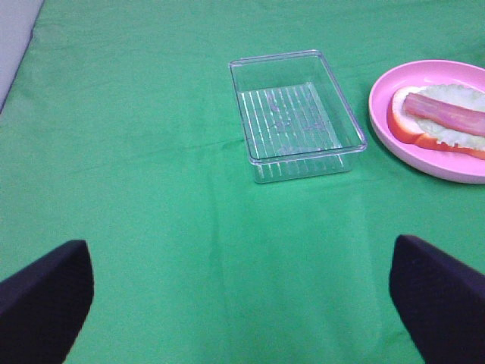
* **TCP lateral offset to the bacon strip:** 27 centimetres right
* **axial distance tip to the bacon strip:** 35 centimetres
